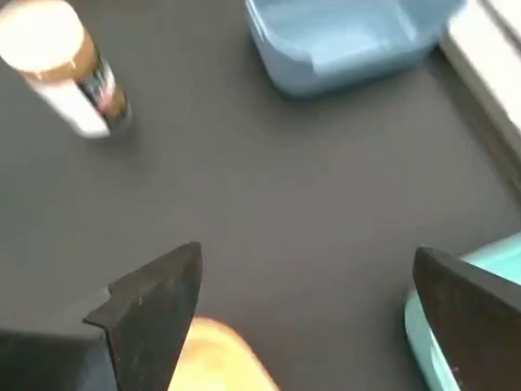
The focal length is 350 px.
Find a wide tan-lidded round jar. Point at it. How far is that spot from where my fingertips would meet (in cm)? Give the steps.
Where the fingertips would meet: pixel (312, 257), depth ≈ 10.9 cm
Wide tan-lidded round jar: pixel (41, 38), depth ≈ 24.4 cm
Forward = object depth - fingertip depth = 24.4 - 10.9 = 13.5 cm
Right of the fingertips ≈ -17.6 cm
Down from the fingertips ≈ -13.0 cm
Straight-line distance = √(forward² + right² + down²) = √(13.5² + (-17.6)² + (-13.0)²) = 25.7 cm
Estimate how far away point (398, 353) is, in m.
0.295
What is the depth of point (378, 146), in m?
0.358
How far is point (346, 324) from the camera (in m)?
0.300
